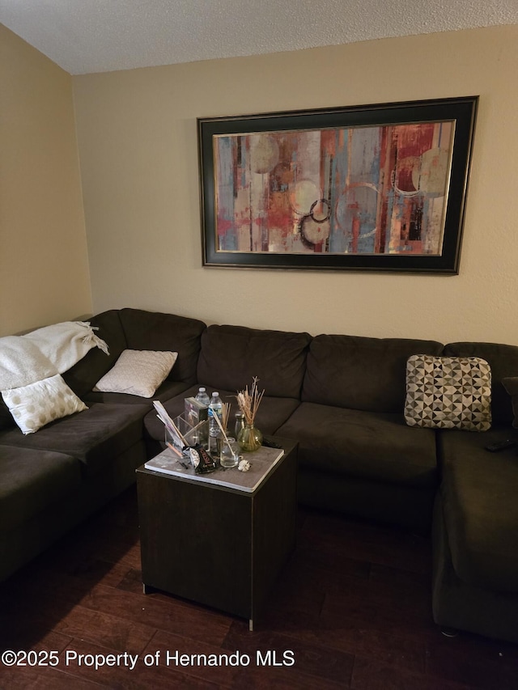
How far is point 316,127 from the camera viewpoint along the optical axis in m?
2.66

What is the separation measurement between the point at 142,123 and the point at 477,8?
6.73 feet

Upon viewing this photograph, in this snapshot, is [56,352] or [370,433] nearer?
[370,433]

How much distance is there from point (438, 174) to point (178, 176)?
165 cm

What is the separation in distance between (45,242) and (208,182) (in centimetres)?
116

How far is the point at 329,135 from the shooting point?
2.64 metres

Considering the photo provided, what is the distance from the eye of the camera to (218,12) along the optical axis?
2.35 m

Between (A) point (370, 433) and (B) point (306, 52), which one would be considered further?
(B) point (306, 52)

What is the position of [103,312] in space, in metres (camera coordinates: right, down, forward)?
(-1.15, -0.24, 3.28)

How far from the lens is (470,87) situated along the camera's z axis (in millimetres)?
2383

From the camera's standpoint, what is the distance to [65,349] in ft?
8.77

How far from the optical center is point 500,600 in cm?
151

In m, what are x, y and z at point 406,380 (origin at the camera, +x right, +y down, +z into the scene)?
(0.80, 0.19, 2.41)

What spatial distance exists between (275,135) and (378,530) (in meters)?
2.32

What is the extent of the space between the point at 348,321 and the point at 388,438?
3.12 ft

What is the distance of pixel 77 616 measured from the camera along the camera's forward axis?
1697mm

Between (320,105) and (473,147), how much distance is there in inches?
35.4

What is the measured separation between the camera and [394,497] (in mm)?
2113

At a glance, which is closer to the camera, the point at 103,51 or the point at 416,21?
the point at 416,21

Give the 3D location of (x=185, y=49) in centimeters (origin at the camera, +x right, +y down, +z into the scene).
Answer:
(-44, -179, 270)

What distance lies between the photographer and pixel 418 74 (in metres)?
2.44
